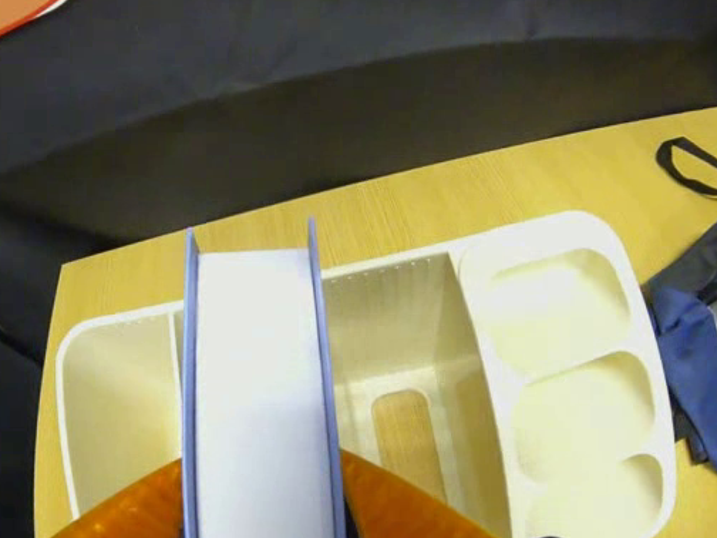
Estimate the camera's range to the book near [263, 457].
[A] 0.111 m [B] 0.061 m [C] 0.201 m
[A]
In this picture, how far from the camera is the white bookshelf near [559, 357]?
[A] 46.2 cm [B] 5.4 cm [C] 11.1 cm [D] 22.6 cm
[D]
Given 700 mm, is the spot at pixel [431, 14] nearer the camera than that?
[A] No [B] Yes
[B]
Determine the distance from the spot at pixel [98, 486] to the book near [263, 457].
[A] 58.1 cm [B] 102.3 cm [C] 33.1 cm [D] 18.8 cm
[D]
